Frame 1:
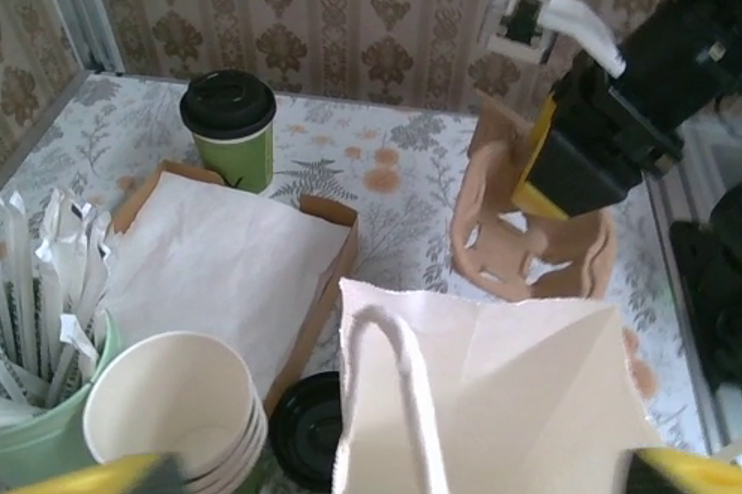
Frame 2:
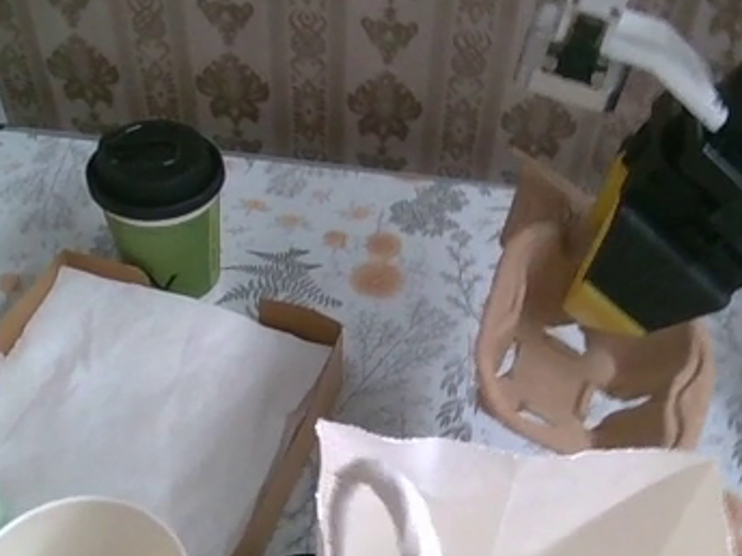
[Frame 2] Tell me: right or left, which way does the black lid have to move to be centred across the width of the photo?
Right
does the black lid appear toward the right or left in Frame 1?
Left
